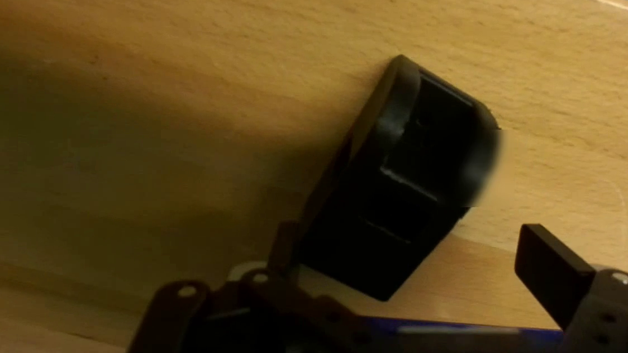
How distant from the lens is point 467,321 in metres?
0.23

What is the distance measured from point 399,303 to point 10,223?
0.706 feet

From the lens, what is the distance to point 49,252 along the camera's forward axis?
0.23 m

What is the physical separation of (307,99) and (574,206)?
13.4 centimetres

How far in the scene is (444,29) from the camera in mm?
160

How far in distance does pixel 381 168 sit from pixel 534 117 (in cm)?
8.0

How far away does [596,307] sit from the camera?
0.302 ft

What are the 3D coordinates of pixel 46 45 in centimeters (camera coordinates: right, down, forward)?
(-11.5, -5.6, 18.2)

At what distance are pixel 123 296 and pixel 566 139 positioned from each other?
24.8 cm

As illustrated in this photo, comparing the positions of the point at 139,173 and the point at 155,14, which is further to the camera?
the point at 139,173

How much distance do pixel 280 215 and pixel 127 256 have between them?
92 millimetres

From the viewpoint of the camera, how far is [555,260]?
13.0 cm

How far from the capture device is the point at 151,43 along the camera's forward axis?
0.578 feet

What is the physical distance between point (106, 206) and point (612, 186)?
0.25 metres

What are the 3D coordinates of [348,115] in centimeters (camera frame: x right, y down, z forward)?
(1.5, -2.7, 18.0)

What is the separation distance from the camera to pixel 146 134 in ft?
0.64

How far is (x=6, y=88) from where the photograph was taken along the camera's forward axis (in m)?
0.19

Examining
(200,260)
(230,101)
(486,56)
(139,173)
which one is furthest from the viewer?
(200,260)

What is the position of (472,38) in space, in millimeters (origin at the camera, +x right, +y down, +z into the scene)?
(63, -55, 160)

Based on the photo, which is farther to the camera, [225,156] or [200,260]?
[200,260]

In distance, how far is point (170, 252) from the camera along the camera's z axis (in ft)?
0.74

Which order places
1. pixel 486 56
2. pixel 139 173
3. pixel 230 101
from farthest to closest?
pixel 139 173, pixel 230 101, pixel 486 56

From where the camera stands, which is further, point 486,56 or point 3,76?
point 3,76
